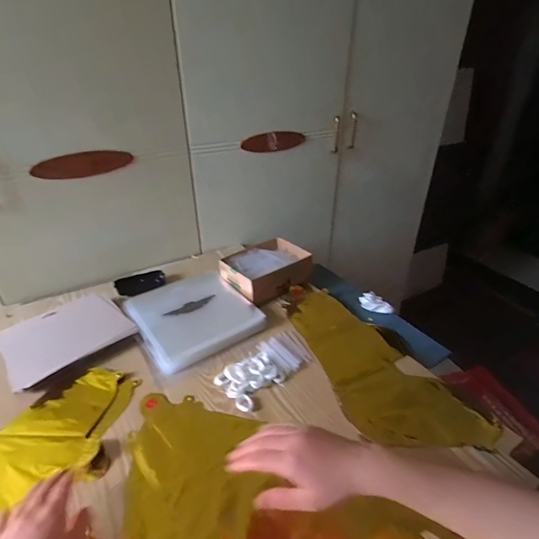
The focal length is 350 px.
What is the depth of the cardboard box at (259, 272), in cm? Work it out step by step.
Edges: (231, 286), (310, 253)
Actual size ≈ 19.8 cm
Size in the image = √((310 − 231)² + (286 − 253)²) = 86 px
Distance from the camera = focal length × actual size ÷ size in the image = 350 × 19.8 ÷ 86 = 80.6 cm
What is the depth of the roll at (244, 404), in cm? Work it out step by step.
Edges: (234, 403), (254, 403)
Actual size ≈ 3.0 cm
Size in the image = 254 − 234 = 20 px
Distance from the camera = focal length × actual size ÷ size in the image = 350 × 3.0 ÷ 20 = 52.5 cm
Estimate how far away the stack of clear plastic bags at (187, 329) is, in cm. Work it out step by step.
Edges: (154, 362), (259, 309)
Actual size ≈ 23.7 cm
Size in the image = √((259 − 154)² + (362 − 309)²) = 118 px
Distance from the camera = focal length × actual size ÷ size in the image = 350 × 23.7 ÷ 118 = 70.3 cm
